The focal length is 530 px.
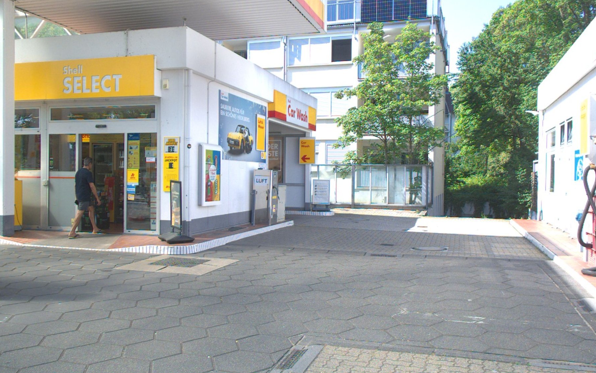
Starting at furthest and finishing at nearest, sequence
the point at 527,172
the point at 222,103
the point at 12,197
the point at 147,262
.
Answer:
the point at 527,172 > the point at 222,103 > the point at 12,197 > the point at 147,262

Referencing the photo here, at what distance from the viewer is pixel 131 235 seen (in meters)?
11.6

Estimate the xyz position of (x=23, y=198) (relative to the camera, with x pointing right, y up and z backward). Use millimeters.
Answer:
(-6371, -263, -12446)

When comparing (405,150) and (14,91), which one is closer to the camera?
(14,91)

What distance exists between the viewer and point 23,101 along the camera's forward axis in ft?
39.8

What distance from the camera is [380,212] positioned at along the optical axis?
23576 mm

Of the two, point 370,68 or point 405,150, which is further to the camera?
point 405,150

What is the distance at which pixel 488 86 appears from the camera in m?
37.5

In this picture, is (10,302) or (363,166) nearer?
(10,302)

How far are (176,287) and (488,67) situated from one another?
3484 cm

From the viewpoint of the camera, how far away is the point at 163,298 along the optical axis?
650cm

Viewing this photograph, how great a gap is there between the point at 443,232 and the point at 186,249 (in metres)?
7.75

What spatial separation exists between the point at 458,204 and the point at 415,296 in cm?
3208

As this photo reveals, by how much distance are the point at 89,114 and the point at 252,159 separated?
15.2 feet

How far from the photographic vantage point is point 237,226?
13.9m

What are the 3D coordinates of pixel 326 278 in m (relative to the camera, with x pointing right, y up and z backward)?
(0.42, -1.27, -7.82)

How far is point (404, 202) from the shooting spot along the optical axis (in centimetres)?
2497

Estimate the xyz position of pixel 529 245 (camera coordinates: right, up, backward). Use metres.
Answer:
(5.24, -1.26, -12.08)

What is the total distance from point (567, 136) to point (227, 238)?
97.3 feet

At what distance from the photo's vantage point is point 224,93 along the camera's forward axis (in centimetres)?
1323

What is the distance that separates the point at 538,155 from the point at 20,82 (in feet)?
50.9

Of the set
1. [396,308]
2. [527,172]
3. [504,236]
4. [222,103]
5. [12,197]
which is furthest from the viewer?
[527,172]

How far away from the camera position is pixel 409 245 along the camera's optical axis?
12.2 metres
